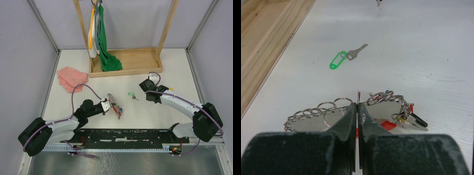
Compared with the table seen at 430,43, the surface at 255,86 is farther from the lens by 49mm.
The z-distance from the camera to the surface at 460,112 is 198mm.
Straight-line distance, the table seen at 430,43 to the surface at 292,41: 338mm.
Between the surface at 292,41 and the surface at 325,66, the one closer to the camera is the surface at 325,66.
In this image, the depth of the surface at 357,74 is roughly 273mm.
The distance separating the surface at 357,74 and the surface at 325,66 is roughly 79mm.
